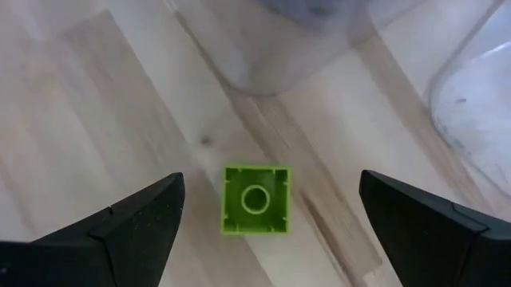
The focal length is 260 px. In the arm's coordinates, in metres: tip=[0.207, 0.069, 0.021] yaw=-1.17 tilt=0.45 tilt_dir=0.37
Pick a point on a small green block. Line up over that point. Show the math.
Small green block: at (256, 184)
Where the gripper would land: (276, 184)
Gap right in the picture: about -0.009 m
Gap up in the picture: about -0.001 m
Picture right, in the arm's axes = (cos(yaw), sin(yaw)) = (cos(-1.17), sin(-1.17)) = (0.390, -0.921)
Picture up, in the arm's axes = (-sin(yaw), cos(yaw)) = (0.921, 0.390)
Move = gap right * picture right + gap up * picture up = -0.009 * (0.390, -0.921) + (-0.001) * (0.921, 0.390) = (-0.004, 0.008) m
Goal = tip + move = (0.207, 0.069) + (-0.004, 0.008) = (0.203, 0.077) m
Length of the move = sqrt((-0.004)^2 + 0.008^2) = 0.009 m
Lined up before moving (within 0.02 m)? 0.009 < 0.02, so yes
